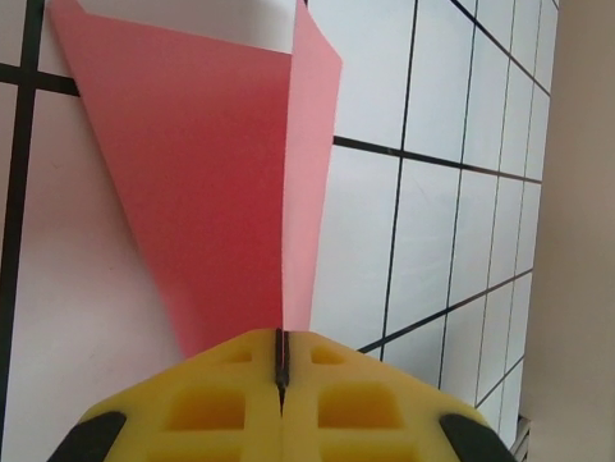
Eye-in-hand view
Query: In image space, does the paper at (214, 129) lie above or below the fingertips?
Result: above
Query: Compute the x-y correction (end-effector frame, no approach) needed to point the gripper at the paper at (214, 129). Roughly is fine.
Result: 2 centimetres to the left, 2 centimetres up
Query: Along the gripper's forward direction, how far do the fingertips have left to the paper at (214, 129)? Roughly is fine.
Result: 7 centimetres
